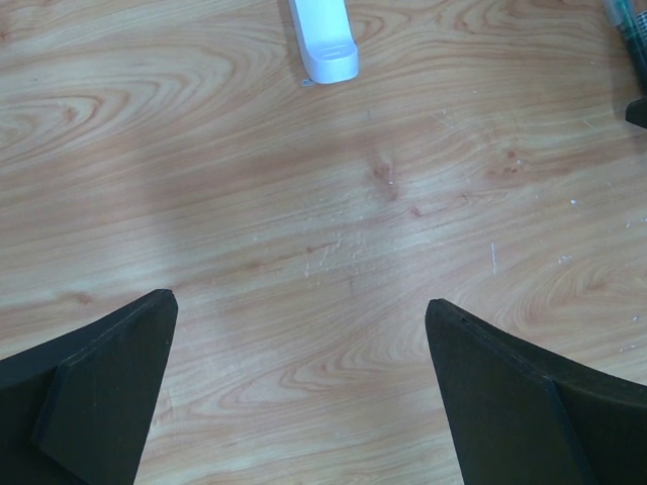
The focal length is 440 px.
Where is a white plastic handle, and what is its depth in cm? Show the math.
Position in the image: (329, 60)
Edges: (300, 44), (350, 32)
Apparent size = √((350 − 300)² + (44 − 32)²) = 51 px
Physical size ≈ 3.1 cm
Depth = focal length × physical size ÷ apparent size = 440 × 3.1 ÷ 51 = 26.7 cm
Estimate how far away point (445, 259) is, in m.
0.301
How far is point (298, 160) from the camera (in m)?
0.284
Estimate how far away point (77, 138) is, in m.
0.267
